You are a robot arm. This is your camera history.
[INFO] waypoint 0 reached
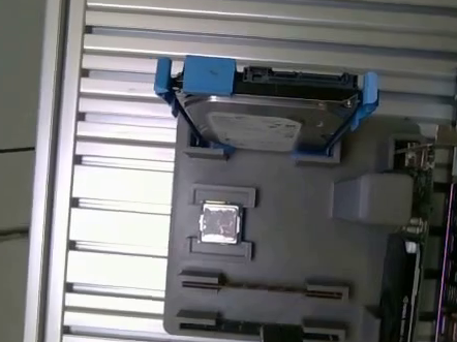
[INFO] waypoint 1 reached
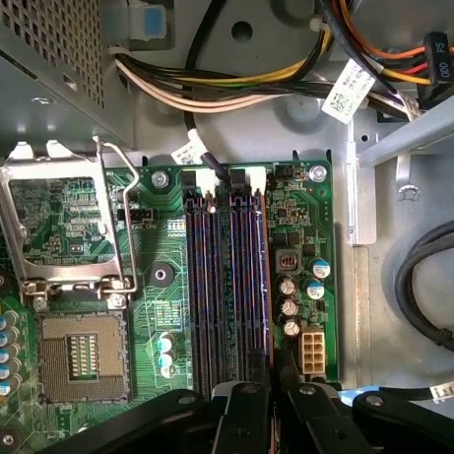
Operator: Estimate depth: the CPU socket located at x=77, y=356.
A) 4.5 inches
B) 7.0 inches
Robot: B)
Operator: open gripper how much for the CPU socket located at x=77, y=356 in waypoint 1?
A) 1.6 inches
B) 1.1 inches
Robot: A)
